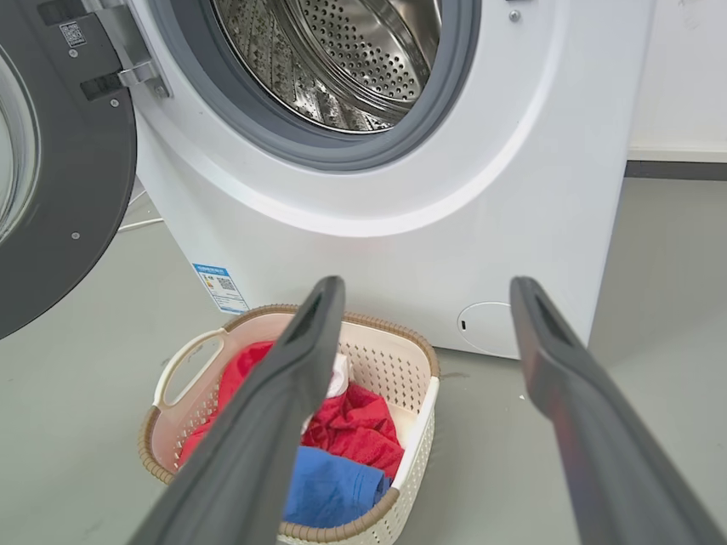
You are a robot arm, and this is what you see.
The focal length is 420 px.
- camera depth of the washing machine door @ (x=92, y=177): 19.5 in
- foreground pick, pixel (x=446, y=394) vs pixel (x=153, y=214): Pixel (x=446, y=394)
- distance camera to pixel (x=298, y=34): 29.7 in
